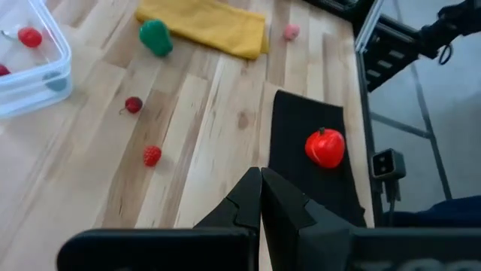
1. If I push the strawberry toy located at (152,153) from its right side, will it move toward the centre or away from the centre of the photo?
away from the centre
2. If you covered the half of the photo that doesn't show the strawberry toy, which half would stay visible, left or right?
left
